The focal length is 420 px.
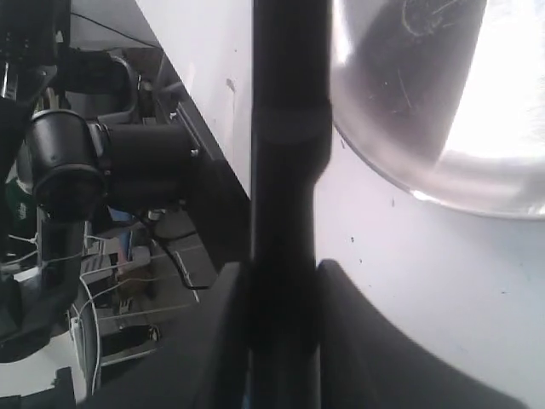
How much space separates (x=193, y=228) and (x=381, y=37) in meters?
0.34

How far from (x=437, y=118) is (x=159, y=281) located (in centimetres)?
326.8

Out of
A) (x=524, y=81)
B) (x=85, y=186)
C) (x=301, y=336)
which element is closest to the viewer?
(x=301, y=336)

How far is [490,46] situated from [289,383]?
0.541ft

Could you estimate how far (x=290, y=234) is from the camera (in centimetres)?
10.6

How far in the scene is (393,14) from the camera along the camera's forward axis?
23.0 centimetres

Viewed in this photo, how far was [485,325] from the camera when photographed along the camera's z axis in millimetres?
197

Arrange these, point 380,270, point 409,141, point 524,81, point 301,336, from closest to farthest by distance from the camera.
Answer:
1. point 301,336
2. point 524,81
3. point 409,141
4. point 380,270

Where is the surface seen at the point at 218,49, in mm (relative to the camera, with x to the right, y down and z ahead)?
(-54, -139, 429)

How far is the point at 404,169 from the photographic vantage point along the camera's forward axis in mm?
224

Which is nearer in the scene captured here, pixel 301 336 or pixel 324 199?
pixel 301 336

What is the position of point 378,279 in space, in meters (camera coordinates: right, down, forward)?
(0.064, 0.056, 0.254)

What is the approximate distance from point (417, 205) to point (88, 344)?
1870 mm

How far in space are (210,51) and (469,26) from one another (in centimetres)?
30.3

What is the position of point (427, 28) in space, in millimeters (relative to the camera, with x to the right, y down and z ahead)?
(78, -80, 213)

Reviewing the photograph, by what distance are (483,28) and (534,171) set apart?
0.222 ft

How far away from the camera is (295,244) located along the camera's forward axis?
0.349 feet

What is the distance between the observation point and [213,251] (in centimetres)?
49.1

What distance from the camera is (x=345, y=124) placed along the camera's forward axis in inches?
9.99

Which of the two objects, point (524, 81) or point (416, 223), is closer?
point (524, 81)

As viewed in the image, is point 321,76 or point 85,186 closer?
point 321,76

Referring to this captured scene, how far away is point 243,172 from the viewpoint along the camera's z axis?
39.8 cm

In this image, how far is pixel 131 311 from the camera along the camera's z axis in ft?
12.52
